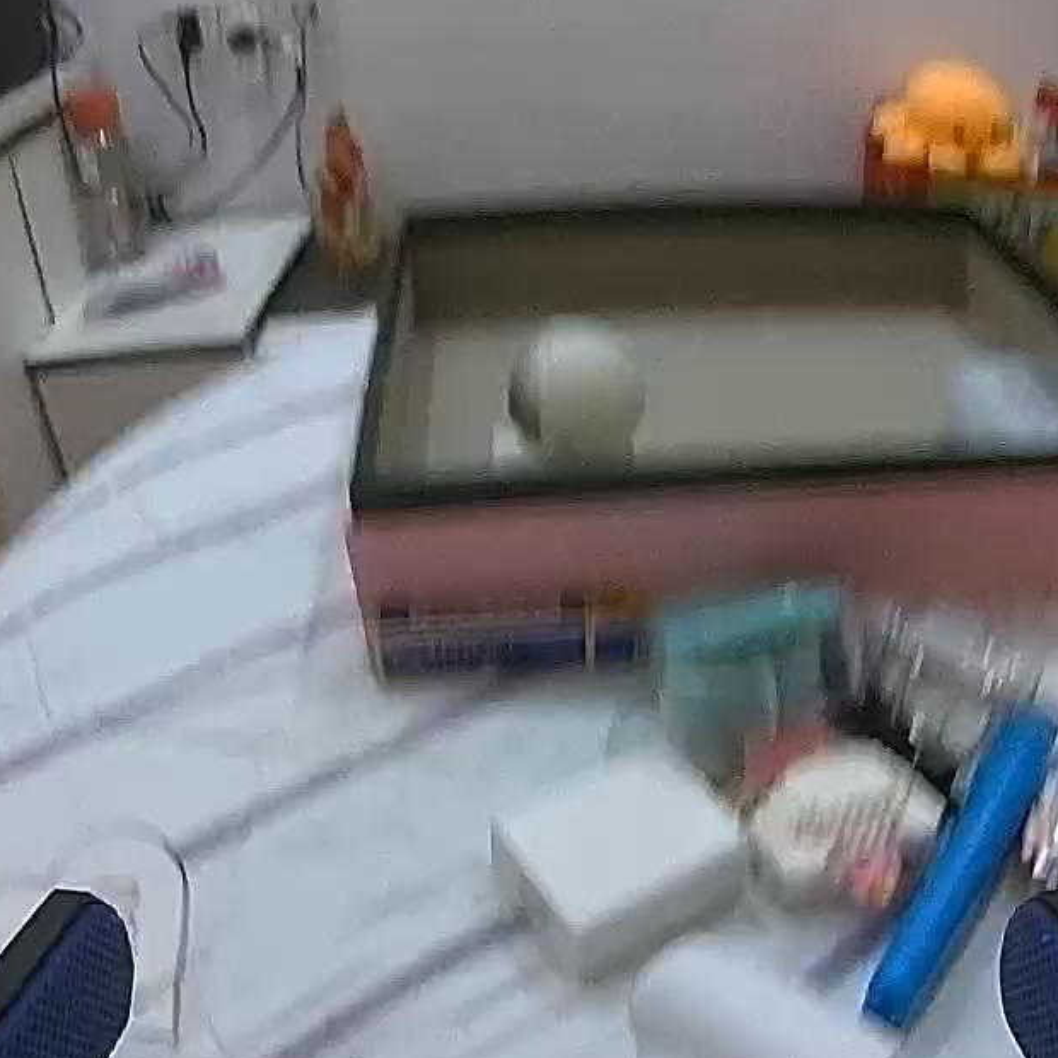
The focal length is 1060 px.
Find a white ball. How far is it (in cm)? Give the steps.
Location: (572, 383)
Edges: (507, 391), (644, 391)
Size in the image = 644 - 507 = 137 px
Actual size: about 4.3 cm
Depth = focal length * actual size / size in the image = 1060 * 4.3 / 137 = 33.3 cm
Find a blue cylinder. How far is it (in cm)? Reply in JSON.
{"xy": [964, 864], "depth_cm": 22.5}
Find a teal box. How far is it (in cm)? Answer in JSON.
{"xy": [743, 647], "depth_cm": 25.8}
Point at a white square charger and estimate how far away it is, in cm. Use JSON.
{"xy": [618, 864], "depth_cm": 23.2}
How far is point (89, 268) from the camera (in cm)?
132.0
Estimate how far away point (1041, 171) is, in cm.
121.8
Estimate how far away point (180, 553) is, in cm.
35.8
